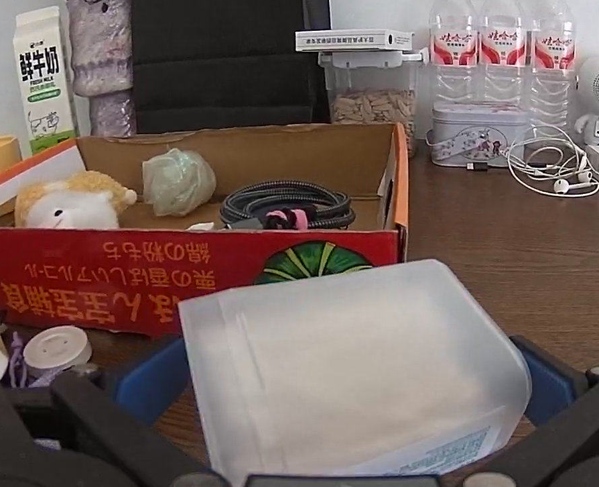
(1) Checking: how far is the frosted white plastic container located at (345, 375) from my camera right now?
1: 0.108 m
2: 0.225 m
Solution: 1
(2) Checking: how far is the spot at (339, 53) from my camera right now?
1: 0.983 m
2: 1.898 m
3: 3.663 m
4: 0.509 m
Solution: 4
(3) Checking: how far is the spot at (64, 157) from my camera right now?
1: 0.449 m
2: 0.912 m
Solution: 1
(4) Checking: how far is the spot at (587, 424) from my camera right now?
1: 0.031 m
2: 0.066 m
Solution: 2
